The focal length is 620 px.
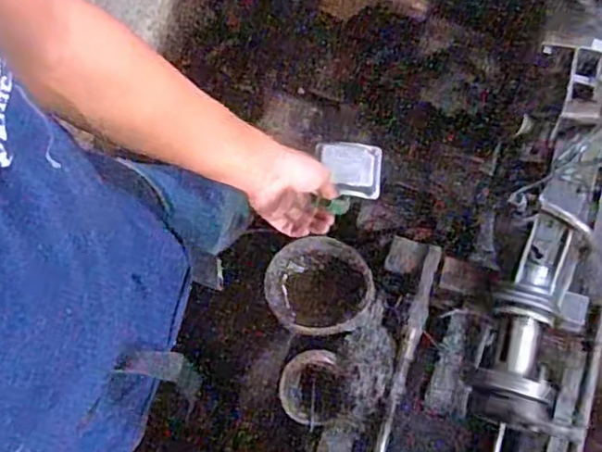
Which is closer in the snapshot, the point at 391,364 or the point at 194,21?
the point at 391,364

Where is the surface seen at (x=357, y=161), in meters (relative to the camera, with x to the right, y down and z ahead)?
(0.072, -0.082, 0.789)

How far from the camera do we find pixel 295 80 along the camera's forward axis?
54.45 inches

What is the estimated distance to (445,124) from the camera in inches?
34.33

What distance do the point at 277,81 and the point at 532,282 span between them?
89.6cm

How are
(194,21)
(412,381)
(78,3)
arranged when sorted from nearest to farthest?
(78,3), (412,381), (194,21)

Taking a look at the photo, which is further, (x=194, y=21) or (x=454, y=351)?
(x=194, y=21)

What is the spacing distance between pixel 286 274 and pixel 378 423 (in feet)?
0.654

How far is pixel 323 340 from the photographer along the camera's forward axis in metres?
0.712

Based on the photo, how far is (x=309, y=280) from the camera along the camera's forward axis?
2.413 feet

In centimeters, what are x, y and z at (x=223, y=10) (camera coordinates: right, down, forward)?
(-18.3, -50.8, 145.4)

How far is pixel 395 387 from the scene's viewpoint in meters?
0.684

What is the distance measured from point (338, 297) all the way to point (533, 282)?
0.709 ft

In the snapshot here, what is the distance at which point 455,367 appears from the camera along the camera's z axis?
671 millimetres

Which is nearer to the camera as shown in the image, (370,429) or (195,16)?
(370,429)

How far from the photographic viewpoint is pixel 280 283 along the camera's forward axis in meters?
0.737

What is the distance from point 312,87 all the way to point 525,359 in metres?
0.880

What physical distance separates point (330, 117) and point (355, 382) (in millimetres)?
764

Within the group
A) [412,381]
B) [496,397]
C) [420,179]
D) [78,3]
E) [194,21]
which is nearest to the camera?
[78,3]

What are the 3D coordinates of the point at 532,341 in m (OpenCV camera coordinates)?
(0.239, 0.119, 0.637)

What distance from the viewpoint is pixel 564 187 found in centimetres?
66.4

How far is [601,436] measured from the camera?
4.435 ft

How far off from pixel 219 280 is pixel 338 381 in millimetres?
178
